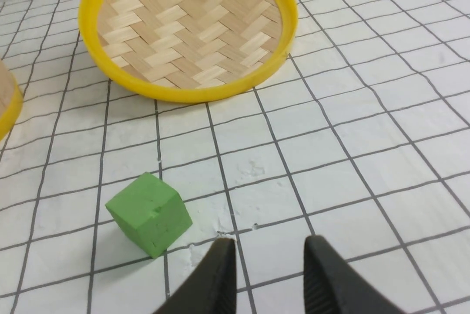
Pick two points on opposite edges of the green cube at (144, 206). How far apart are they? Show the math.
True size ≈ 4.7 cm
Opposite edges: (127, 186), (175, 240)
Apparent size = √((175 - 127)² + (240 - 186)²) = 72 px
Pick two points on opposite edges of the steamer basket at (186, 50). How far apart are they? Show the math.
True size ≈ 19.3 cm
Opposite edges: (88, 51), (289, 51)
Apparent size = 289 - 88 = 201 px
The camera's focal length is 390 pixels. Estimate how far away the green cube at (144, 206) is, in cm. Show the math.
Depth = focal length × true size / apparent size = 390 × 4.7 / 72 = 25.5 cm
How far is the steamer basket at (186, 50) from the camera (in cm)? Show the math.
Depth = focal length × true size / apparent size = 390 × 19.3 / 201 = 37.4 cm
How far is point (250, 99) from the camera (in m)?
0.367
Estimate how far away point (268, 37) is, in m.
0.415
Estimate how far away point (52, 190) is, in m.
0.317
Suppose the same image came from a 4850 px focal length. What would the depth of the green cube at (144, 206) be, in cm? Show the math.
Depth = focal length × true size / apparent size = 4850 × 4.7 / 72 = 316.6 cm
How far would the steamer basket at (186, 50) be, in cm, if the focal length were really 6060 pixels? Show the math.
Depth = focal length × true size / apparent size = 6060 × 19.3 / 201 = 581.9 cm
